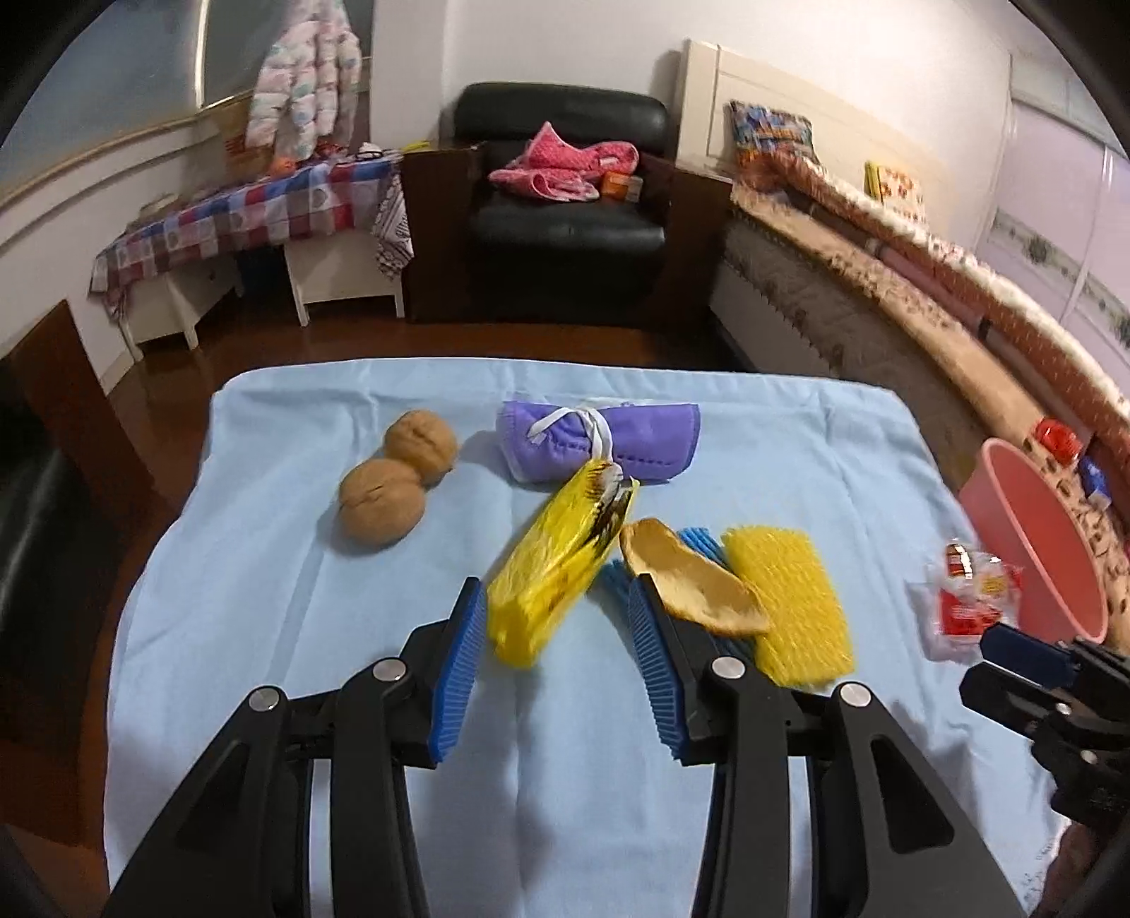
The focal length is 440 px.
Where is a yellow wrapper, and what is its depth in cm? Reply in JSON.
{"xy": [555, 562], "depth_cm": 15.0}
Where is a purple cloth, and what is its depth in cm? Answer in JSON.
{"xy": [653, 438], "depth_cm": 20.6}
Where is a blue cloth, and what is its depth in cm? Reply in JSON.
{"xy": [558, 808], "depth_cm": 11.8}
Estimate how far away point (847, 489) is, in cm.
23.5
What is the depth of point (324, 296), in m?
1.193
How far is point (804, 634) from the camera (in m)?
0.150
